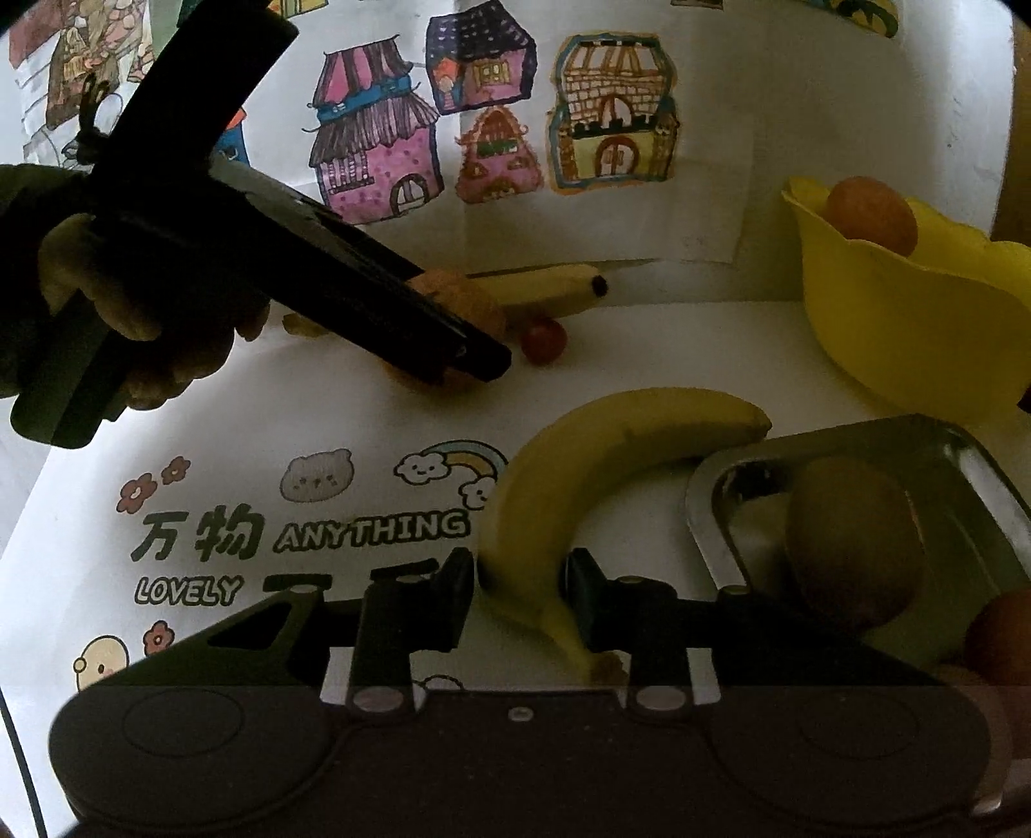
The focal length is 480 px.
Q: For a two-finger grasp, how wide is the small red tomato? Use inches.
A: 1.0 in
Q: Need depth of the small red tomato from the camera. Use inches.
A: 10.4 in
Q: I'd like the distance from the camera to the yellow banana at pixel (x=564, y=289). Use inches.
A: 9.4 in
